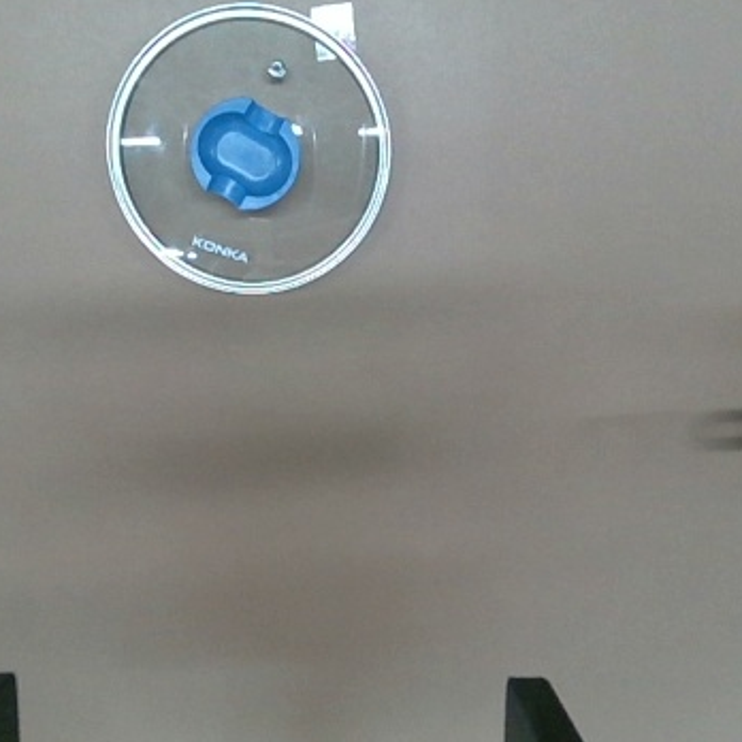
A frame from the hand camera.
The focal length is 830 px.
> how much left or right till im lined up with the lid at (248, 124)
left 2.8 cm
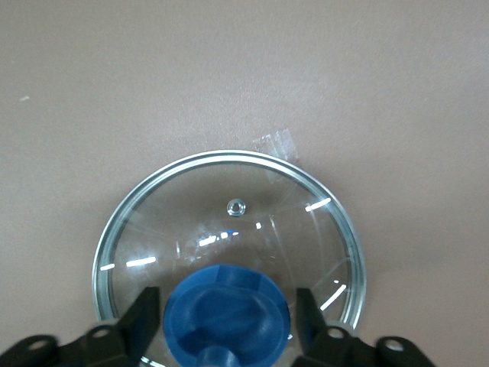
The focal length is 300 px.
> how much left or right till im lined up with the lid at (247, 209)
right 1.0 cm
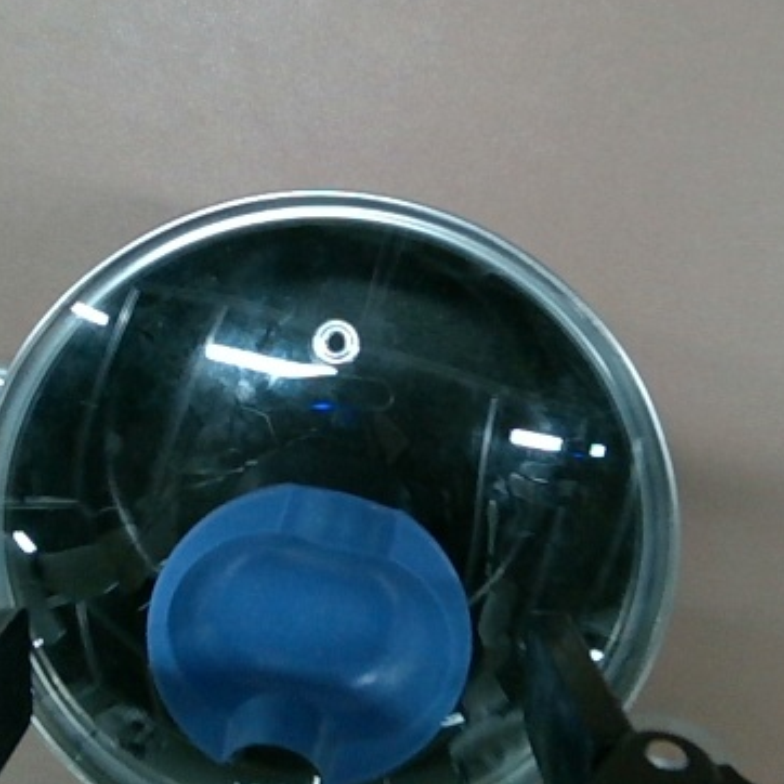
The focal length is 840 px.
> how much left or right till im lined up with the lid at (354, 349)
right 1.5 cm
